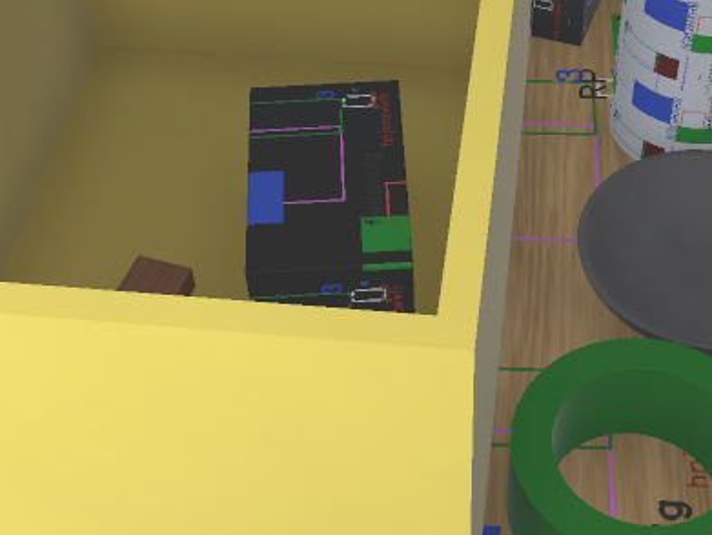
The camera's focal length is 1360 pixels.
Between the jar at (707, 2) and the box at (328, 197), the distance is 7.7 inches.
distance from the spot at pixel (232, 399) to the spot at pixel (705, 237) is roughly 13.9 inches
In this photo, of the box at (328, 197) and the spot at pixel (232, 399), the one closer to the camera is the spot at pixel (232, 399).
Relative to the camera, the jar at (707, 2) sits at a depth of 24.4 inches.
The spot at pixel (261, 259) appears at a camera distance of 23.4 inches.
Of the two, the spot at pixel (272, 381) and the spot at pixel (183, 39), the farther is the spot at pixel (183, 39).
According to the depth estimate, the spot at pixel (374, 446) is 16.0 inches from the camera.
